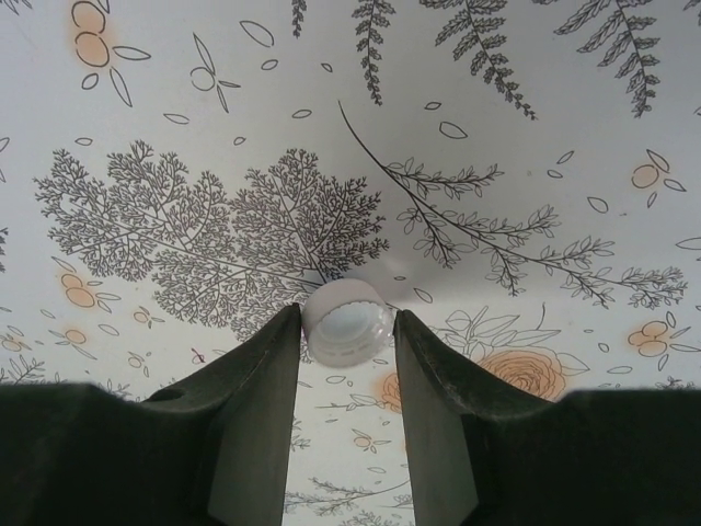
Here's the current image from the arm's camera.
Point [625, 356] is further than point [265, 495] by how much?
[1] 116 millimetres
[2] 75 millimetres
[2] 75 millimetres
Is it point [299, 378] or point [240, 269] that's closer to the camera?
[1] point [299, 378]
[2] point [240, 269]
[2] point [240, 269]
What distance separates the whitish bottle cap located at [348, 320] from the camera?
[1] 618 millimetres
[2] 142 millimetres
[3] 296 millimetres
[2] 142 millimetres
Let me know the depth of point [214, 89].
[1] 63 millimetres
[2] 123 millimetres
[2] 123 millimetres
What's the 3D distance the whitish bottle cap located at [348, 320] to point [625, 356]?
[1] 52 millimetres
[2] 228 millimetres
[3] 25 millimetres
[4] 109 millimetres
[4] 109 millimetres
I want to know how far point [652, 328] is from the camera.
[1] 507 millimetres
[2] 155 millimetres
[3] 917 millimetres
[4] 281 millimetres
[2] 155 millimetres
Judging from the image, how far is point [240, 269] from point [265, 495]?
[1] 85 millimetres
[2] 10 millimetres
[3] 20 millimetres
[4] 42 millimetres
[1] 85 millimetres
